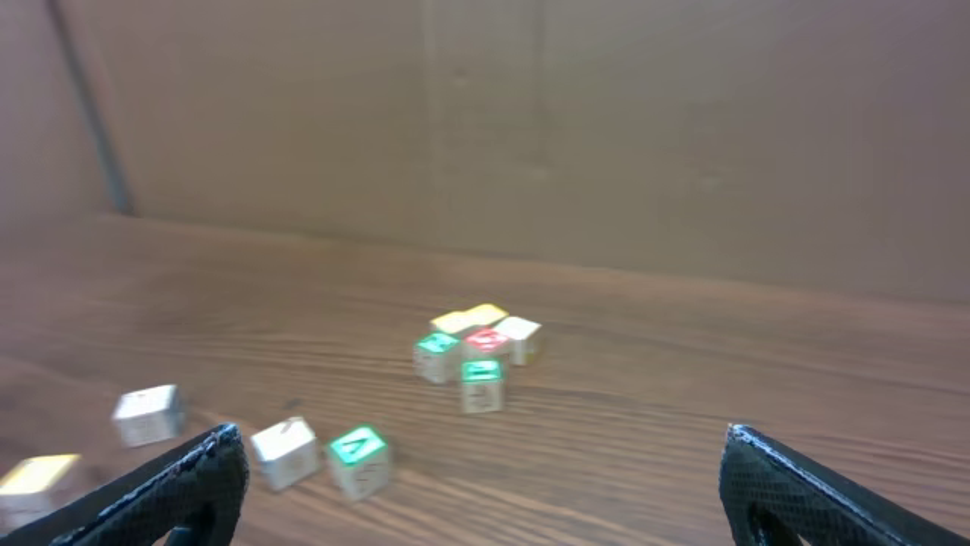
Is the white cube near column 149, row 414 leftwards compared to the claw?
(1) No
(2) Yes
2
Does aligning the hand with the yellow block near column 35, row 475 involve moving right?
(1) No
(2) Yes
1
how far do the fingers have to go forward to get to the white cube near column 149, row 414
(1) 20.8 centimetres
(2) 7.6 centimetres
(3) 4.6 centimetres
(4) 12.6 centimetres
1
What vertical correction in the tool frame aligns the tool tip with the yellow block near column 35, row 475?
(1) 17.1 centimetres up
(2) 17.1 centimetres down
2
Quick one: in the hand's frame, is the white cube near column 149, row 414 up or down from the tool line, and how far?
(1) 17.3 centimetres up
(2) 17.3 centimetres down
2
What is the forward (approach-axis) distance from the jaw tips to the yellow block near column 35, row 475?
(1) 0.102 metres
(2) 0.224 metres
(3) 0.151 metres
3
